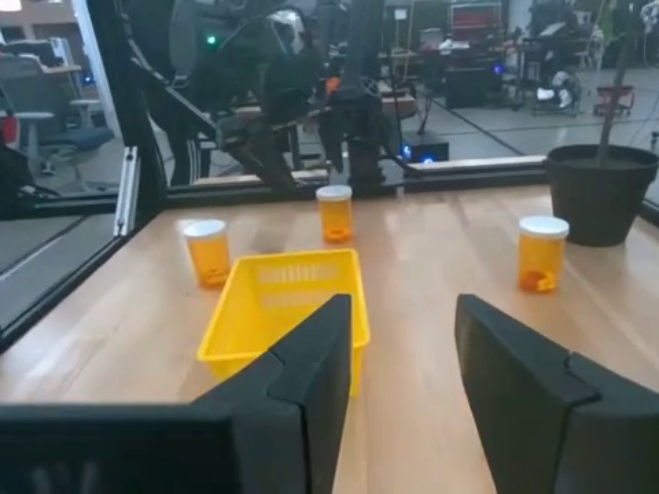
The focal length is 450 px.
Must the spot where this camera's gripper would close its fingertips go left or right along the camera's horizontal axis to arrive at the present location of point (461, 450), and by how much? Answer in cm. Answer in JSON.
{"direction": "right", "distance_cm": 6.3}

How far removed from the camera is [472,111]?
4.153 meters

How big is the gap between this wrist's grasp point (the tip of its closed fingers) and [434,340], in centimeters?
28.1

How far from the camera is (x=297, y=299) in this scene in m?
0.421

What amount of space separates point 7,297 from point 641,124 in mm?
4904

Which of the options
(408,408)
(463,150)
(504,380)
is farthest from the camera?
(463,150)

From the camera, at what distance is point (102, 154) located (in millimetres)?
3308

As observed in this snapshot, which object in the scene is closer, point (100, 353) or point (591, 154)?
point (100, 353)

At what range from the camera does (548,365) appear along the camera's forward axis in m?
0.067

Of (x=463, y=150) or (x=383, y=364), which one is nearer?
(x=383, y=364)

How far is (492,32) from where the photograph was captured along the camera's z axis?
3.918 meters

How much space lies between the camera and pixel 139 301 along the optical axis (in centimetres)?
48.7

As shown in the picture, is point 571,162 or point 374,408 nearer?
point 374,408

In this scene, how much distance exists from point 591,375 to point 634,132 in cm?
489.8

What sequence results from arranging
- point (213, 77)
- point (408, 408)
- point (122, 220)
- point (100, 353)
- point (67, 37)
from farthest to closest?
1. point (67, 37)
2. point (122, 220)
3. point (213, 77)
4. point (100, 353)
5. point (408, 408)

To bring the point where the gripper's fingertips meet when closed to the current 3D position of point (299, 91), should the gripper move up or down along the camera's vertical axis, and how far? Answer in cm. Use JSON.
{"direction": "up", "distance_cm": 20.0}

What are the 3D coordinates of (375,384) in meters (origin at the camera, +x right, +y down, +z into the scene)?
(0.035, 0.104, 0.334)

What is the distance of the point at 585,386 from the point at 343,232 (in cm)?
52.4

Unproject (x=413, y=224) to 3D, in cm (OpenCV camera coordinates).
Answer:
(11.9, -3.2, 61.8)

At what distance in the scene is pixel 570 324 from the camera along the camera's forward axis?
0.373 metres

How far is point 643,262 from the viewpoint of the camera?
0.457 metres

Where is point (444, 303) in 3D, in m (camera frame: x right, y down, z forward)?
(0.112, 0.055, 0.426)

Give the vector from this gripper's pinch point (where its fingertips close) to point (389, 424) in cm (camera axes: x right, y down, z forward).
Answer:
(2.1, 10.0, 18.8)

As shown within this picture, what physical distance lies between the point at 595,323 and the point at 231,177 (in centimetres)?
63.3

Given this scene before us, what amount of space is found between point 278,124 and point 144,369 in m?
0.296

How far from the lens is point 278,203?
2.480 ft

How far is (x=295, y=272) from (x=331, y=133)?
0.234 metres
